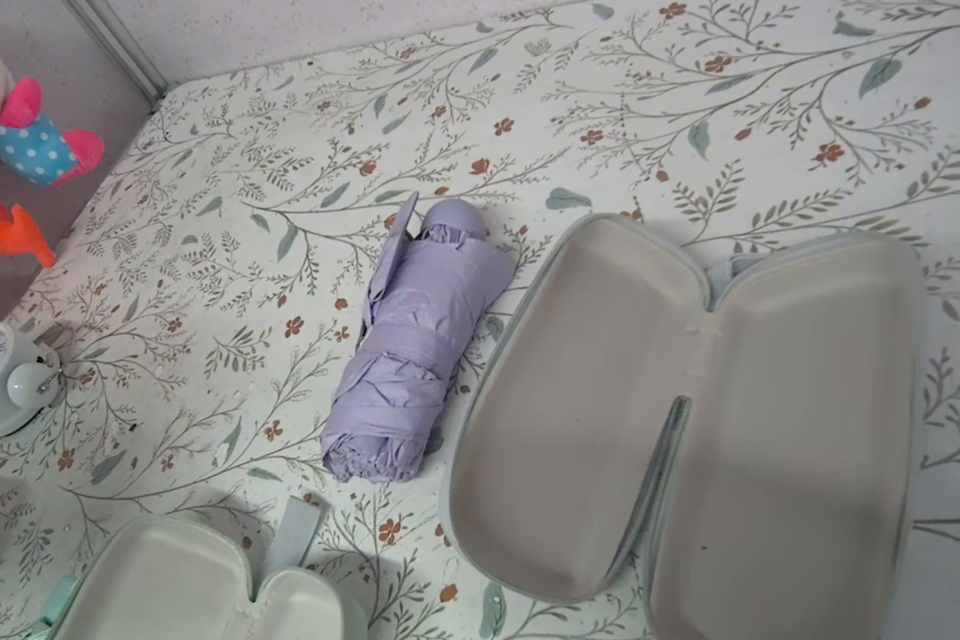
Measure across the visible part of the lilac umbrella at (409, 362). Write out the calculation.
Physical size: about 16.6 cm
Endpoints: (366, 478), (469, 205)
Apparent size = sqrt((469 - 366)^2 + (478 - 205)^2) = 292 px
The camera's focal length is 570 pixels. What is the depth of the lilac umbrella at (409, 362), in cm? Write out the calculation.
Distance = focal length * physical size / apparent size = 570 * 16.6 / 292 = 32.4 cm
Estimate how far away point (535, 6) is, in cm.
50.0
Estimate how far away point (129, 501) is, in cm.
39.3
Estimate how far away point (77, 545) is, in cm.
39.3
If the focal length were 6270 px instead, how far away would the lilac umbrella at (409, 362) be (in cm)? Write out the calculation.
Distance = focal length * physical size / apparent size = 6270 * 16.6 / 292 = 356.4 cm
